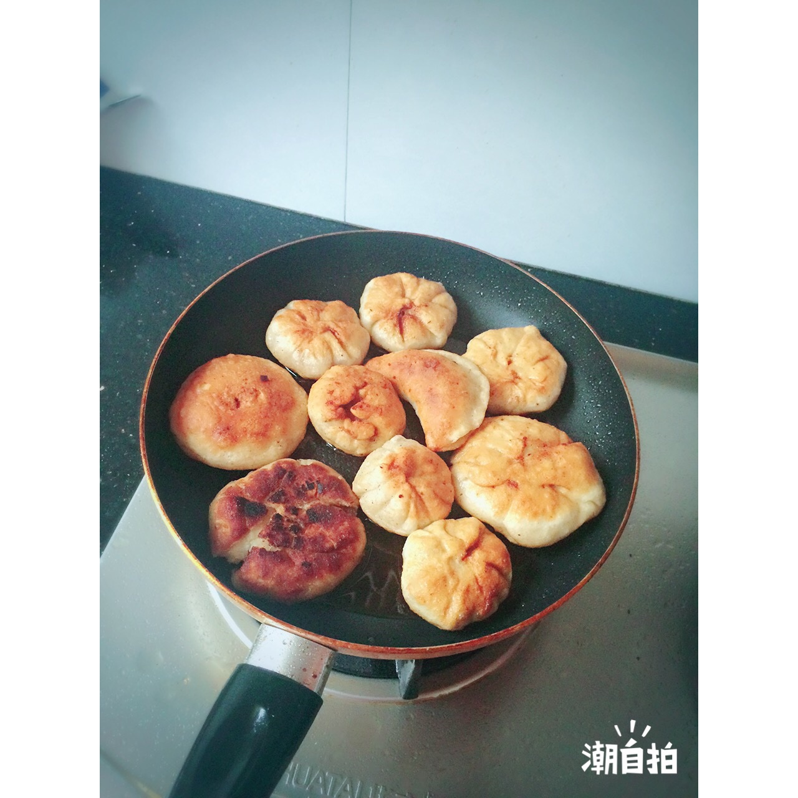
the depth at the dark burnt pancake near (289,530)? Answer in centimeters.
46.0 centimeters
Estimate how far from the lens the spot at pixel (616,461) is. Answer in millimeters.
525 millimeters
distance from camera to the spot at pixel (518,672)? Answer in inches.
20.3 inches
